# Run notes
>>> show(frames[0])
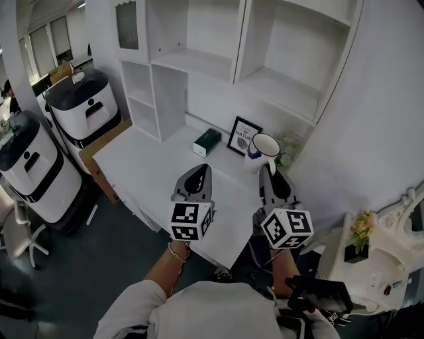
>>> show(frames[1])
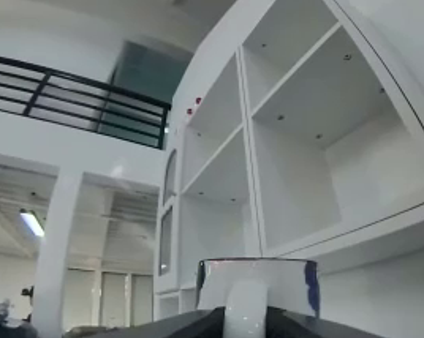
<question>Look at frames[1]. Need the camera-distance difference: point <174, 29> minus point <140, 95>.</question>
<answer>Point <174, 29> sits 1.07m further back.</answer>
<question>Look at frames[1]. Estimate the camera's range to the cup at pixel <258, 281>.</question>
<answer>0.11m, roughly.</answer>
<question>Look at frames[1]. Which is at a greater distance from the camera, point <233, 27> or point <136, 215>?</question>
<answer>point <136, 215></answer>
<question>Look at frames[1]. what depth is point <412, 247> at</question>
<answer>It's roughly 0.29m from the lens.</answer>
